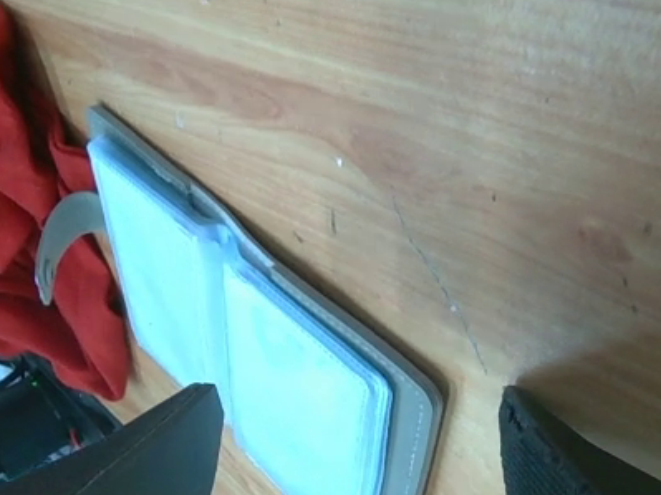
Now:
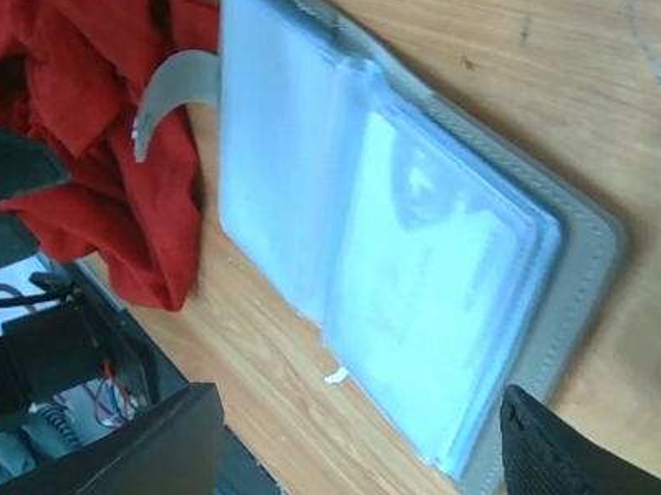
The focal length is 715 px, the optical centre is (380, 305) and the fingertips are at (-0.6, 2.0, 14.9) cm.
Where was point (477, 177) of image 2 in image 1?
[320, 333]
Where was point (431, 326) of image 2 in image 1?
[316, 439]
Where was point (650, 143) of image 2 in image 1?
[440, 322]
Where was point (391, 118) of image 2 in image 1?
[244, 281]
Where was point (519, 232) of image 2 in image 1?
[361, 376]
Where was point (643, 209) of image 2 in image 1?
[447, 370]
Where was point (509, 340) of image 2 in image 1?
[375, 459]
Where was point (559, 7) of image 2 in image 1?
[353, 209]
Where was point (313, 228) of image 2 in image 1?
[207, 354]
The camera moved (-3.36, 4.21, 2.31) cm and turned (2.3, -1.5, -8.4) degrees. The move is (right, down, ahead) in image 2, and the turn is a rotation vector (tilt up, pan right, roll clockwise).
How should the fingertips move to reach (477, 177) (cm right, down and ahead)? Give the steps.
In image 1: (320, 333)
Lens distortion: small
Without the rotation = (320, 333) rotated by (-2.3, 1.5, 8.4) degrees = (333, 354)
Shift in y = 354 − 177 = 177 px
Pixels from centre = 354 − 305 = 49 px
Depth = (focal length × move down − pixels from centre × move ahead) ÷ shift = (715 × 4.21 − 49 × 2.31) ÷ 177 = (3010.15 − 113.19) ÷ 177 = 2896.96 ÷ 177 = 16.4 cm
Right of the camera = (x − centre x) × depth ÷ focal length = (477 − 380) × 16.4 ÷ 715 = 2.2 cm
Down from the camera = (y − centre y) × depth ÷ focal length = (177 − 305) × 16.4 ÷ 715 = -2.9 cm
From the fingertips = (right, down, depth) − fingertips = (2.2, -2.9, 16.4) − (-0.6, 2.0, 14.9) = (2.8, -4.9, 1.5) cm
If I closed now, would that point be between the fingertips? no
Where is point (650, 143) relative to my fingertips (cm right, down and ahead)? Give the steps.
In image 1: (440, 322)
Lens distortion: small
Without the rotation = (440, 322) rotated by (-2.3, 1.5, 8.4) degrees = (454, 361)
Shift in y = 361 − 143 = 218 px
Pixels from centre = 361 − 305 = 56 px
Depth = (focal length × move down − pixels from centre × move ahead) ÷ shift = (715 × 4.21 − 56 × 2.31) ÷ 218 = (3010.15 − 129.36) ÷ 218 = 2880.79 ÷ 218 = 13.2 cm
Right of the camera = (x − centre x) × depth ÷ focal length = (650 − 380) × 13.2 ÷ 715 = 5.0 cm
Down from the camera = (y − centre y) × depth ÷ focal length = (143 − 305) × 13.2 ÷ 715 = -3.0 cm
From the fingertips = (right, down, depth) − fingertips = (5.0, -3.0, 13.2) − (-0.6, 2.0, 14.9) = (5.6, -5.0, -1.7) cm
If I closed now, would that point be between the fingertips? no
